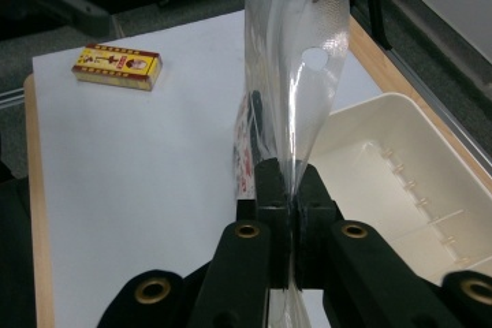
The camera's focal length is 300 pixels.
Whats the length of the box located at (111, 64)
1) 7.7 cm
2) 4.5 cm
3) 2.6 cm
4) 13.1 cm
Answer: 4
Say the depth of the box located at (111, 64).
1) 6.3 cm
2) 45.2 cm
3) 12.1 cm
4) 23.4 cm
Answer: 2
